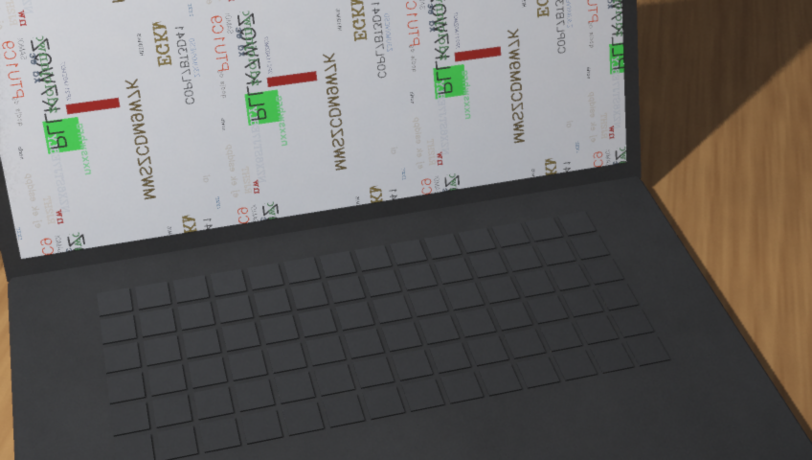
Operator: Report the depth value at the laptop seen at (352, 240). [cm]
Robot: I'd say 63.5 cm.
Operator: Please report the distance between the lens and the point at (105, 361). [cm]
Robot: About 56.6 cm.
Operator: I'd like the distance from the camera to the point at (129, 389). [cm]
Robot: 55.4 cm, roughly.
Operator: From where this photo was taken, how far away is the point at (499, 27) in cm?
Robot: It's roughly 63.4 cm from the lens.
